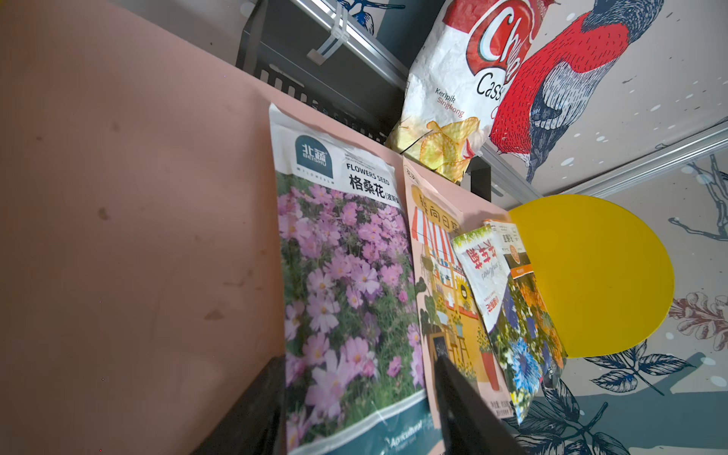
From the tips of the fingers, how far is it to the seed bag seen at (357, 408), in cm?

About 2 cm.

